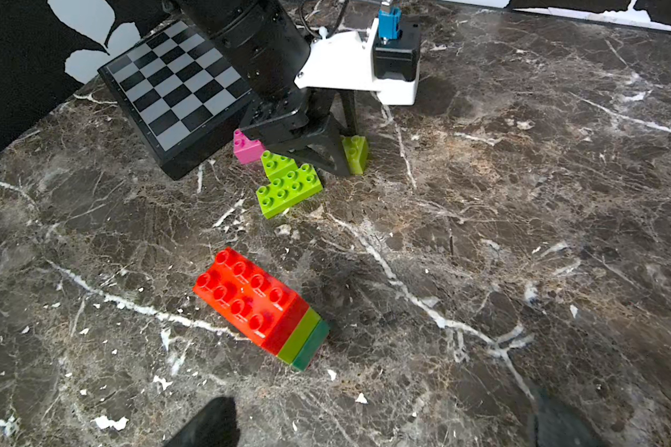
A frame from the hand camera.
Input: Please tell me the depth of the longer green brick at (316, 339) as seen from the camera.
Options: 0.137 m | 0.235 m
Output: 0.235 m
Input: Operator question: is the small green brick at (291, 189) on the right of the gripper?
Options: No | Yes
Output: No
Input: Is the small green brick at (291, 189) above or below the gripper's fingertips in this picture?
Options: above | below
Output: above
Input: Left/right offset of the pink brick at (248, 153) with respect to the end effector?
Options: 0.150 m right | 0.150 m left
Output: 0.150 m left
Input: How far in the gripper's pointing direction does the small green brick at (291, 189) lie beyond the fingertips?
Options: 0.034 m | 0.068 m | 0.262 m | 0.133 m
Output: 0.262 m
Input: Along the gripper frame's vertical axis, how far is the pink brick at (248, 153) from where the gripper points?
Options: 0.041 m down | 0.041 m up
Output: 0.041 m down
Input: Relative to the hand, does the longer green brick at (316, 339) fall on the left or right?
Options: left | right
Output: left
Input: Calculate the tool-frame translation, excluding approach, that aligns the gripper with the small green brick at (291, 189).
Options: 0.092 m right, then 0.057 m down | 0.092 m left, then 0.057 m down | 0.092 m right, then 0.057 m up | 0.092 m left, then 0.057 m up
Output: 0.092 m left, then 0.057 m down
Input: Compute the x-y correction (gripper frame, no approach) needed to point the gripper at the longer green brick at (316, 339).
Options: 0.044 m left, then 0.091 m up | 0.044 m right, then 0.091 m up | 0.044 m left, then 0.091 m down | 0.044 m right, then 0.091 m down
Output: 0.044 m left, then 0.091 m down
